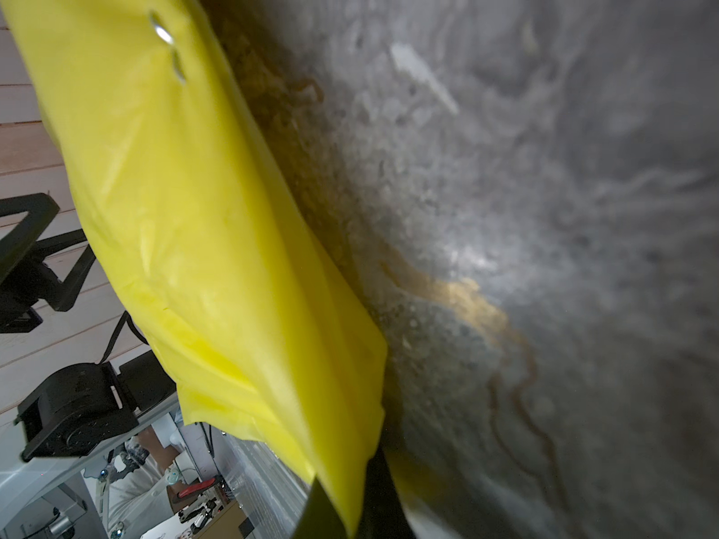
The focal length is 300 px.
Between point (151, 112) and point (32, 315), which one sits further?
point (32, 315)

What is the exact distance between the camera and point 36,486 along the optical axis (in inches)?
12.54

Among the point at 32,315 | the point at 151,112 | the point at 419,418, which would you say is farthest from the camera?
the point at 32,315

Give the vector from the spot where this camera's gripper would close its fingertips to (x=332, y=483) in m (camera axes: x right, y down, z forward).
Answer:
(-0.007, -0.006, -0.028)

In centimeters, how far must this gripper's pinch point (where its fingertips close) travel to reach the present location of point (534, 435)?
5.6

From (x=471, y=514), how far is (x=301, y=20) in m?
0.11

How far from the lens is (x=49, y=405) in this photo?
0.995ft

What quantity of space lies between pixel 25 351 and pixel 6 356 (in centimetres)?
2.3

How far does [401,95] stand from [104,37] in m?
0.06

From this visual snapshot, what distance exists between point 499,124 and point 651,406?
39mm

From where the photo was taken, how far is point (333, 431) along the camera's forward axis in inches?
2.62

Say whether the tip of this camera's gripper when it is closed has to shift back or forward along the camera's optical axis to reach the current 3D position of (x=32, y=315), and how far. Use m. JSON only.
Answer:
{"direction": "forward", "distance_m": 0.171}

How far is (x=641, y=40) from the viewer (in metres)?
0.03

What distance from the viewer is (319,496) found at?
65mm

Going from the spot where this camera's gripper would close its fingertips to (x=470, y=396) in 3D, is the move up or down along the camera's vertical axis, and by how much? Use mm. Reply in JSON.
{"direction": "up", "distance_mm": 26}

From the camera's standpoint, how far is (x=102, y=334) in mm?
623

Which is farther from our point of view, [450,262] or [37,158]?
[37,158]

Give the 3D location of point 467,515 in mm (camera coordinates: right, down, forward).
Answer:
(28, 59, 78)

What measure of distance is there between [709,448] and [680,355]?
0.47 inches

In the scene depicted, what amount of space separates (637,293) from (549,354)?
15 mm

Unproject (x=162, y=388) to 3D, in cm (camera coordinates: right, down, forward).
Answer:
(-24.0, 13.5, 36.8)

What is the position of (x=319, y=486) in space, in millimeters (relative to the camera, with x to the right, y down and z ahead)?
(-9, 45, 67)

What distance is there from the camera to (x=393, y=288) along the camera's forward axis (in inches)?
2.54

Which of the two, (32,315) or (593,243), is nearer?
(593,243)

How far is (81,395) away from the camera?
314 mm

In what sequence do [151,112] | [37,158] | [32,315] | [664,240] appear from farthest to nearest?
[37,158]
[32,315]
[151,112]
[664,240]

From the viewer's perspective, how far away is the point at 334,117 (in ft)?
0.18
